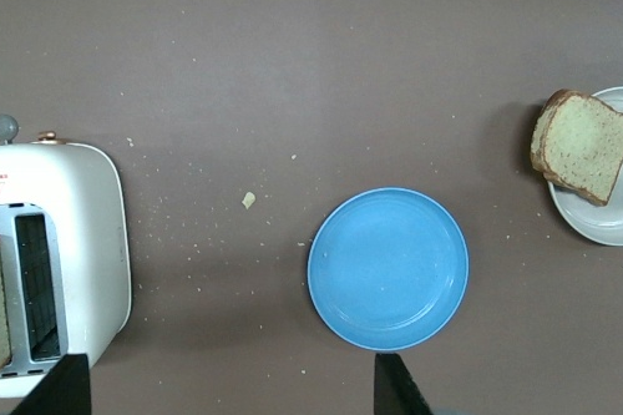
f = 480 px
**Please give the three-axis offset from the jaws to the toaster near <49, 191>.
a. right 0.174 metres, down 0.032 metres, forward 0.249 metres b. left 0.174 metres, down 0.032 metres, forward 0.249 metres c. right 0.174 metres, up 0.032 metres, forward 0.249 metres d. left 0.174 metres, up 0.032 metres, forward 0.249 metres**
d

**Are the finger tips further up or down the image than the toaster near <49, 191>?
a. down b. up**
a

